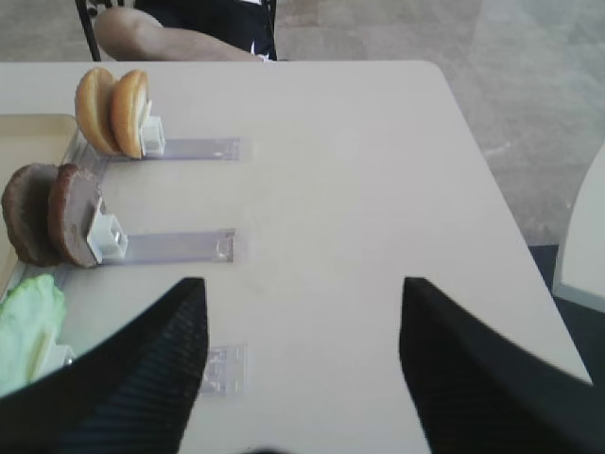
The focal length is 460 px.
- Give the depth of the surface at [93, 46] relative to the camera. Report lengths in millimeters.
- Depth: 1366 millimeters.
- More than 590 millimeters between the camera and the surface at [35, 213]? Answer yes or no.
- no
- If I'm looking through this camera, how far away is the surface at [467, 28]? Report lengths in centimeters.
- About 266.0 centimeters.
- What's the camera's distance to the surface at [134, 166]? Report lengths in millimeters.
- The depth is 527 millimeters.
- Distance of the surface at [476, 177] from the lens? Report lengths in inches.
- The camera is 21.2 inches from the surface at [476, 177].
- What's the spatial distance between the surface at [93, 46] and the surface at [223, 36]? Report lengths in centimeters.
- They're about 39.5 centimeters apart.
